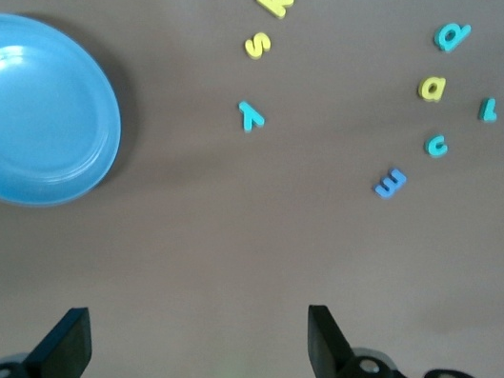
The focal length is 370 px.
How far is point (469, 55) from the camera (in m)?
0.399
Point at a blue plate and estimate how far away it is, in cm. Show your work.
Position in the image: (16, 108)
Endpoints: (19, 15), (19, 203)
Size in the image = 203 − 15 = 188 px
Real size ≈ 19.8 cm
Distance = focal length × real size ÷ size in the image = 370 × 19.8 ÷ 188 = 39.0 cm
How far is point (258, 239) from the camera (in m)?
0.484
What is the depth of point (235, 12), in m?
0.366
